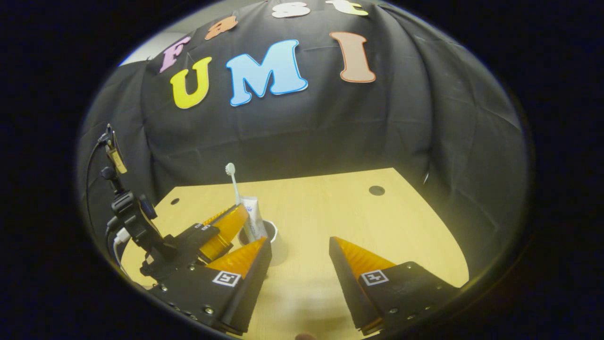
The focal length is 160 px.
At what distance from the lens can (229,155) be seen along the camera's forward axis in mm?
667

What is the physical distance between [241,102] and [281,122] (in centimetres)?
20.7

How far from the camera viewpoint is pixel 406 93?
0.415 m

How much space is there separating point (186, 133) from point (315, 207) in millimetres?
781

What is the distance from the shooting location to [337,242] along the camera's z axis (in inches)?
5.09

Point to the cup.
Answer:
(273, 236)

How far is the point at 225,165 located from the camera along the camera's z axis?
0.694 m

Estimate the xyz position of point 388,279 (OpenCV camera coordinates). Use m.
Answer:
(0.050, 0.060, 0.060)

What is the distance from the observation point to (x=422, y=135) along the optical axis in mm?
502

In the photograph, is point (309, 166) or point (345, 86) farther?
point (309, 166)

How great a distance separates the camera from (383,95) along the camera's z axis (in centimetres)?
45.1

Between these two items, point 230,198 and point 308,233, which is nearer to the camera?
point 308,233

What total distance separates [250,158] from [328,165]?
0.339 m

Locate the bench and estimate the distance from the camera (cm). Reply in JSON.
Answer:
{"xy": [377, 226], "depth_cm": 32.4}

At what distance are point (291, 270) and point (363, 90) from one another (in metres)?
0.678

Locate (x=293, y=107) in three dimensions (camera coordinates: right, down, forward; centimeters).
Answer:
(-1.8, -33.2, 52.4)

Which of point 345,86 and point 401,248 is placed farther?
point 345,86

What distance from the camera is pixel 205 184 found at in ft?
2.551

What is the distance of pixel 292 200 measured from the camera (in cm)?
46.8
